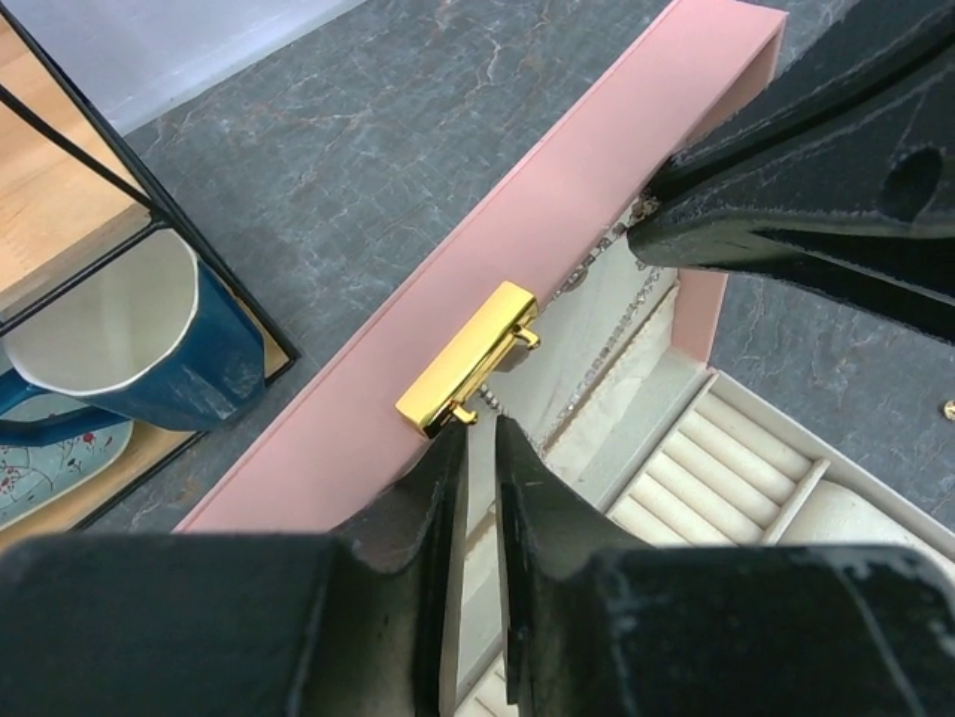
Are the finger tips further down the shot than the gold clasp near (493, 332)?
Yes
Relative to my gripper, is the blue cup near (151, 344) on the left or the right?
Left
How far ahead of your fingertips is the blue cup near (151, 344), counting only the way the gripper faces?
12.9 centimeters
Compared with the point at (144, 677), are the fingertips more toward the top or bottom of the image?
Top
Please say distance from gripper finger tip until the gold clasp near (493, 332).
4.8 centimeters
